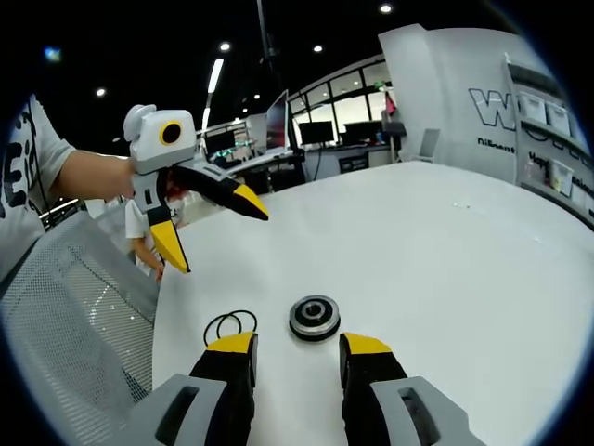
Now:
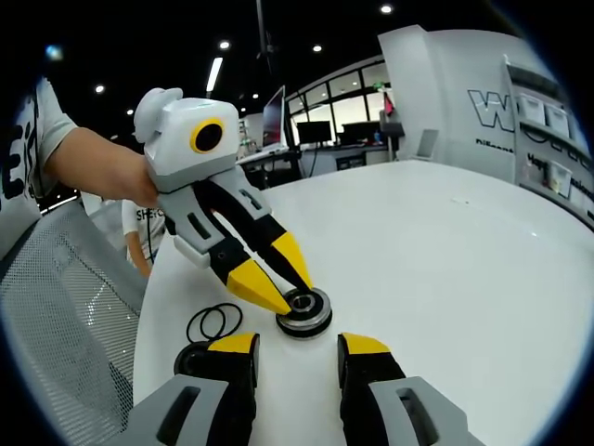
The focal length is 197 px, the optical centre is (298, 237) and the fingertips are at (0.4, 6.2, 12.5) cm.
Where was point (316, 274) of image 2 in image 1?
[324, 281]
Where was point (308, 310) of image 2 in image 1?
[319, 317]
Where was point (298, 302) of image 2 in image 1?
[309, 309]
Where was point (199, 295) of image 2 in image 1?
[213, 302]
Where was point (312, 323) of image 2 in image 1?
[322, 329]
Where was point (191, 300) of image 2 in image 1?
[206, 307]
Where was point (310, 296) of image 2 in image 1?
[320, 304]
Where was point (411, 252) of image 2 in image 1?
[413, 258]
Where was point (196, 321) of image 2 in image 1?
[212, 328]
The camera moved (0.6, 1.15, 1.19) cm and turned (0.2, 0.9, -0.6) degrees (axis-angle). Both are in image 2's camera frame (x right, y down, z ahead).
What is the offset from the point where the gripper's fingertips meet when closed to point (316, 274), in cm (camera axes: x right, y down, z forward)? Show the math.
Match in image 1: (324, 281)
Lens distortion: small
Without the rotation = (324, 281) rotated by (-0.2, -0.9, 0.6) degrees = (320, 282)
Disparity in y = 282 - 274 = 8 px, too small to triangulate
Depth by eye ≈ 19.7 cm
Right of the camera = (x - centre x) * depth / focal length = (316 - 298) * 19.7 / 197 = 1.8 cm
Down from the camera = (y - centre y) * depth / focal length = (274 - 237) * 19.7 / 197 = 3.7 cm
Offset = (right, down, depth) - fingertips = (1.8, 3.7, 19.7) - (0.4, 6.2, 12.5) = (1.4, -2.5, 7.2) cm
If I closed now, would that point be between the fingertips? no
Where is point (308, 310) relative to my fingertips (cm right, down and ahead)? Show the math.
Match in image 1: (319, 317)
Lens distortion: small
Without the rotation = (319, 317) rotated by (-0.2, -0.9, 0.6) degrees = (315, 318)
Disparity in y = 318 - 310 = 8 px, too small to triangulate
Depth by eye ≈ 13.1 cm
Right of the camera ≈ 0.7 cm
Down from the camera ≈ 5.1 cm
Offset = (right, down, depth) - fingertips = (0.7, 5.1, 13.1) - (0.4, 6.2, 12.5) = (0.3, -1.1, 0.6) cm
If I closed now, would that point be between the fingertips? maybe
